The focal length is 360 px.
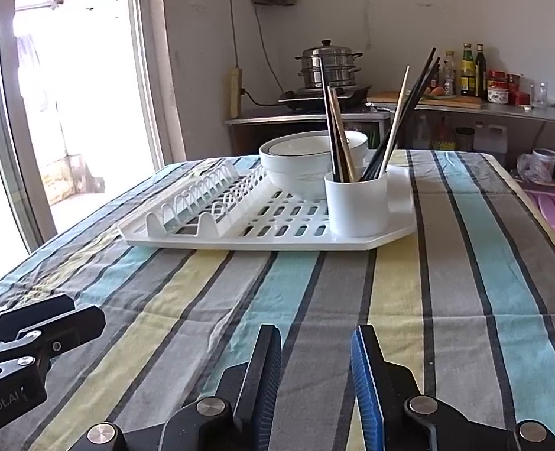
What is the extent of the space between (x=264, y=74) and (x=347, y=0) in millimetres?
572

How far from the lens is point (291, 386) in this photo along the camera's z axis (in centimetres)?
22.1

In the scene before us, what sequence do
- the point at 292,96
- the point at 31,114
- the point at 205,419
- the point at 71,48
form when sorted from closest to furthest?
the point at 205,419
the point at 292,96
the point at 31,114
the point at 71,48

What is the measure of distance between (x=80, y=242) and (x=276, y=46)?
164.7cm

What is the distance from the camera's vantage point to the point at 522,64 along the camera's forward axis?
1.241 m

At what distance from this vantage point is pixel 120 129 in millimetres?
1518

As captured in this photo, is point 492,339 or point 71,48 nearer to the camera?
point 492,339

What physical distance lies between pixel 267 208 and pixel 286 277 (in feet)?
0.576

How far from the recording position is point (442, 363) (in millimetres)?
213

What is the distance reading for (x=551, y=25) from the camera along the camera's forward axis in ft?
3.572

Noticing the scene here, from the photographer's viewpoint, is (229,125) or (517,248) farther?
(229,125)

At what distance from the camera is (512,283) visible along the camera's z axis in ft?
0.896

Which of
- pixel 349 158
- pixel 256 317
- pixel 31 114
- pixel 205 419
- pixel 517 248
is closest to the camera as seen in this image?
pixel 205 419

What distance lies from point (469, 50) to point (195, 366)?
165.6 centimetres

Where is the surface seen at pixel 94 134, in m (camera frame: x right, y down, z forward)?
(-1.638, -0.819, 2.890)

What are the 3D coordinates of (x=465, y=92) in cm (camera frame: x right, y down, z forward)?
(82.5, -61.2, 140.0)

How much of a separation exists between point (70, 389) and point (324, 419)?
19.6cm

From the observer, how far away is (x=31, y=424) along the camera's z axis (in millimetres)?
195

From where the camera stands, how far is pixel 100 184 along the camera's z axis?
10.212 ft

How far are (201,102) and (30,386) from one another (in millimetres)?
1464

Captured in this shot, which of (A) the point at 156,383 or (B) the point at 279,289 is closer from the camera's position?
(A) the point at 156,383

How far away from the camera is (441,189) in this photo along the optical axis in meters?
0.489

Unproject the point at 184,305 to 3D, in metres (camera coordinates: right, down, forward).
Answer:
(-0.086, 0.072, 0.320)
